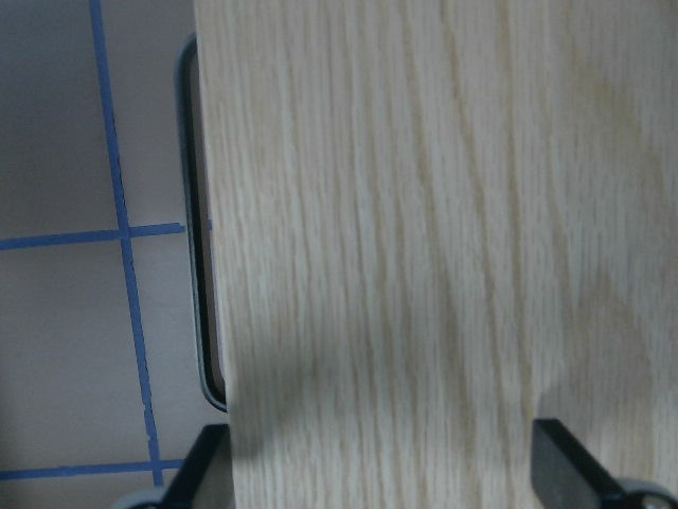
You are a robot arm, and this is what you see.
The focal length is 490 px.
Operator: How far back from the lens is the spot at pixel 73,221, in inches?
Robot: 18.4 inches
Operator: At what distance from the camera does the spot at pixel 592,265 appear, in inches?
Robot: 6.1 inches
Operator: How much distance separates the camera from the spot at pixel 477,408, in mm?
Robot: 160 millimeters
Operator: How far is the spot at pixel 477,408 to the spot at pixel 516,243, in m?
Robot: 0.055 meters
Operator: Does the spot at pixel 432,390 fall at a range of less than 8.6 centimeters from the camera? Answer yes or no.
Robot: no
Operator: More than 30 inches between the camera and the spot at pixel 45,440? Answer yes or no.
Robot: no
